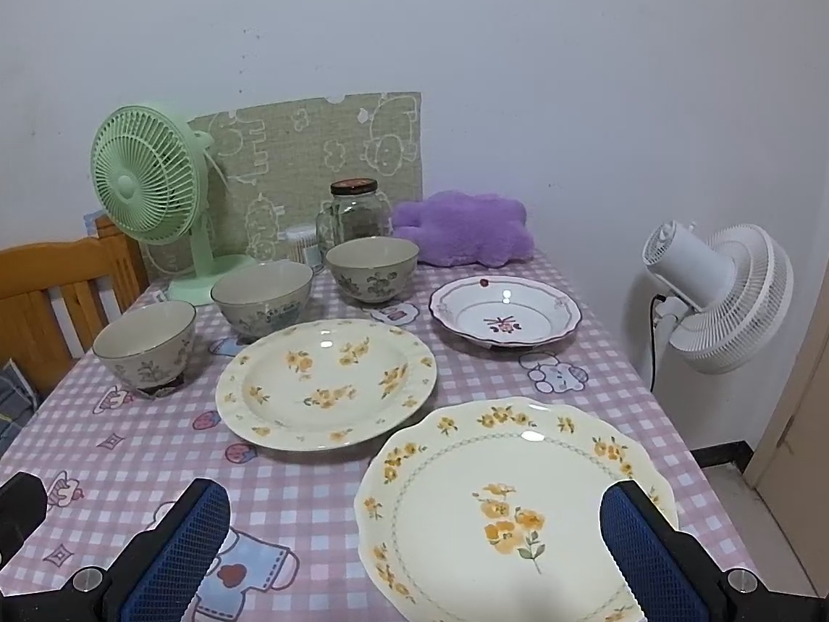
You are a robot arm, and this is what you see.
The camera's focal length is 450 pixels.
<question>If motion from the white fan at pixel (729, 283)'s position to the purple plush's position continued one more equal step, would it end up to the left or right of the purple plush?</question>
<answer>Left.</answer>
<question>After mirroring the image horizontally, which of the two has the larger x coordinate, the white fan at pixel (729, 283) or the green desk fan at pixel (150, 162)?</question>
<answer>The green desk fan.</answer>
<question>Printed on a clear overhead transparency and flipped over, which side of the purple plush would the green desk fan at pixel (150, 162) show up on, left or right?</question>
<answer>Right.</answer>
